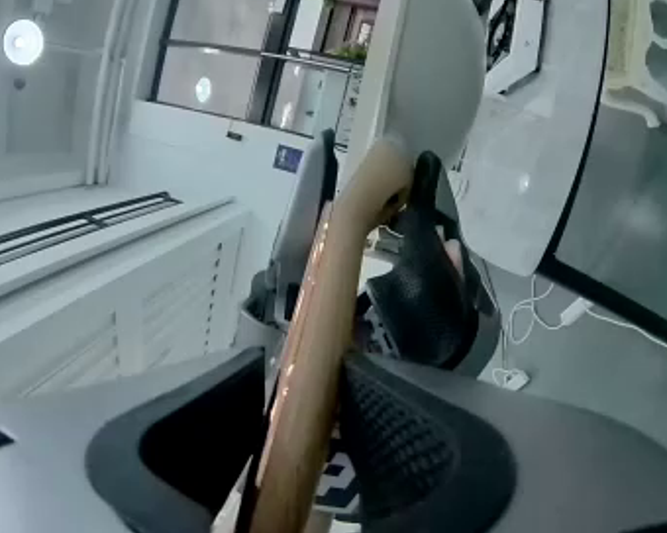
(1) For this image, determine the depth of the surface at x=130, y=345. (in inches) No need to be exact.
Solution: 76
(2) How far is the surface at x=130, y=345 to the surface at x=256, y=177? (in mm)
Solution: 1977
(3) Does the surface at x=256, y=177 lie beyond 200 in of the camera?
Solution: nope
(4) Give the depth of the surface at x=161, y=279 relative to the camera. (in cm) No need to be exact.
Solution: 190
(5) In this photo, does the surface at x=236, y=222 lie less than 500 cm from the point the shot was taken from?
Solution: yep
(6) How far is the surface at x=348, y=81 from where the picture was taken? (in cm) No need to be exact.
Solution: 248
